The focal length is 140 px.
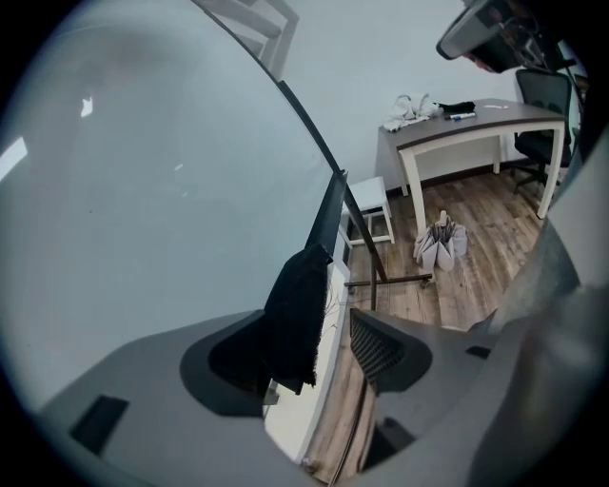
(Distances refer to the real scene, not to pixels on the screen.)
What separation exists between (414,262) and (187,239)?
3.639 feet

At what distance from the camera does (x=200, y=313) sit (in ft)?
0.297

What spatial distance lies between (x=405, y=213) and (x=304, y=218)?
130.7cm

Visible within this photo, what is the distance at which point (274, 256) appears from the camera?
165 mm

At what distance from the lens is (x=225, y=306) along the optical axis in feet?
0.357

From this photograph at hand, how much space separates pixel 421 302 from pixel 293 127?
98.0 cm

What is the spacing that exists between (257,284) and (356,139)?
1484 millimetres

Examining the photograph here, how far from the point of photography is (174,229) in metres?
0.089

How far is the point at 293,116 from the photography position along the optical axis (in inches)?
11.60

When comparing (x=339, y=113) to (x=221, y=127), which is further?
(x=339, y=113)

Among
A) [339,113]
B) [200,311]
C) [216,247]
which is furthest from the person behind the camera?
[339,113]

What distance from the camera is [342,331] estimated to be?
0.839 meters

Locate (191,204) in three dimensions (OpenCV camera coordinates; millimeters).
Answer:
(-100, -33, 102)

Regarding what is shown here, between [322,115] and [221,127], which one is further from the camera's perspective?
[322,115]

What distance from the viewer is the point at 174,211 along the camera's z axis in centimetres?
9.0

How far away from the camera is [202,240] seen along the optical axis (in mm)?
105

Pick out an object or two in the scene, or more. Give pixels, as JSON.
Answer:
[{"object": "whiteboard", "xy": [143, 190]}, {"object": "black rectangular felt eraser", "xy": [293, 309]}]

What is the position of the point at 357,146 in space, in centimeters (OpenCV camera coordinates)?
(46.5, -89.6, 116.5)
